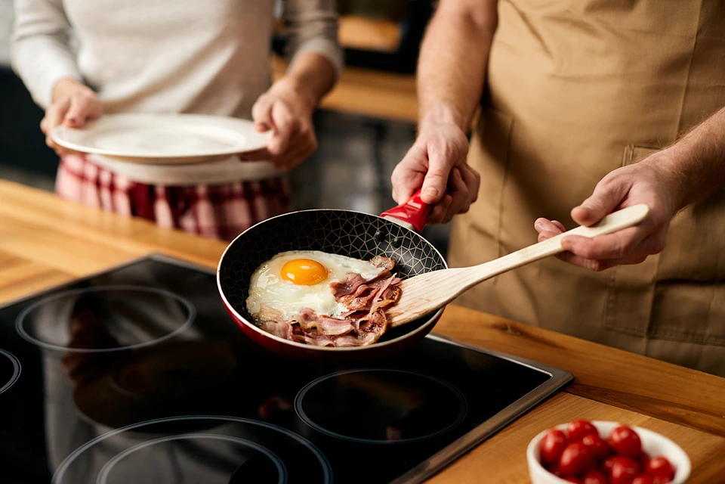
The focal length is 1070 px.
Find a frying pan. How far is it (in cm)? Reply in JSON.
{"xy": [337, 242], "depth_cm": 104.6}
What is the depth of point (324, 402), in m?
0.916
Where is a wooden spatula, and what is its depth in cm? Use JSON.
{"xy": [468, 277], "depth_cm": 90.0}
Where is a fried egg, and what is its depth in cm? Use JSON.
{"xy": [303, 282], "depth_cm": 98.1}
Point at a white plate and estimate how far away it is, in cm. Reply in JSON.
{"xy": [163, 138], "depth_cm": 130.0}
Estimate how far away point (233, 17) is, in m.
1.362
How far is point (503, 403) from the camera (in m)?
0.912
